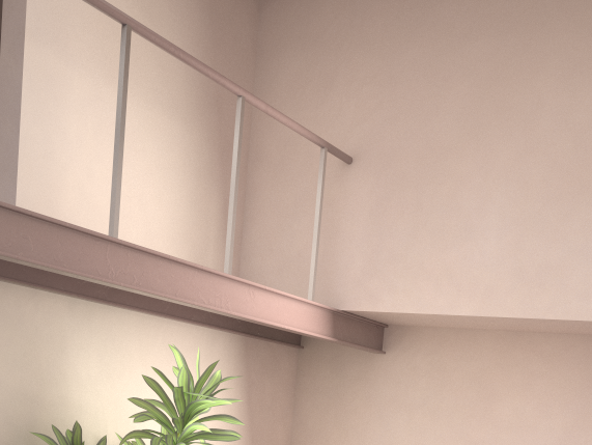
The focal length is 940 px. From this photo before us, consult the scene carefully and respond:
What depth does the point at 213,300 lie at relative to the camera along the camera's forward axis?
17.0 feet

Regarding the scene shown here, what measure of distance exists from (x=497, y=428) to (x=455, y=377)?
48cm

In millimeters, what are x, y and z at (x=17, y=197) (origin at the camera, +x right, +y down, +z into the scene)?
(-1394, -90, 5214)

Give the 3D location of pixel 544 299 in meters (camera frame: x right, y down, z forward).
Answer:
(1.46, 0.41, 5.58)

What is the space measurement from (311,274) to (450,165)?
108 cm

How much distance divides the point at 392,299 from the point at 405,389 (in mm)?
878

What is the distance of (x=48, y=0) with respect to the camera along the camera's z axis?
551cm

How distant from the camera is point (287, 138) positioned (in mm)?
6792

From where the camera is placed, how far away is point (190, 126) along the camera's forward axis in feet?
21.1

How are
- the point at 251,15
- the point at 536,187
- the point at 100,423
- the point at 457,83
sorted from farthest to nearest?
the point at 251,15 > the point at 457,83 > the point at 536,187 > the point at 100,423

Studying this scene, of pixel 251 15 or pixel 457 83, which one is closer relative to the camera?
pixel 457 83

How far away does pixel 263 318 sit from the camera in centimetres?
558

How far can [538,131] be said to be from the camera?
5856 mm

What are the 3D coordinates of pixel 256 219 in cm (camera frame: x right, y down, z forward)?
(-26, -1, 680)

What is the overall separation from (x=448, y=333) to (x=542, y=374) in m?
0.76

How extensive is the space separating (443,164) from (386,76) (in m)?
0.71

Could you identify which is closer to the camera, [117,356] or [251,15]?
[117,356]

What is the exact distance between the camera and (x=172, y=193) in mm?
6235

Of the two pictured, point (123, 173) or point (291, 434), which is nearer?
point (123, 173)

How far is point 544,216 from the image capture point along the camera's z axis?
5.71 meters

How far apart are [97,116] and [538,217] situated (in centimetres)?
254

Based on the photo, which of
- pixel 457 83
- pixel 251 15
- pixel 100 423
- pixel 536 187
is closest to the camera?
pixel 100 423

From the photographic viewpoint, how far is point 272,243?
6688 millimetres
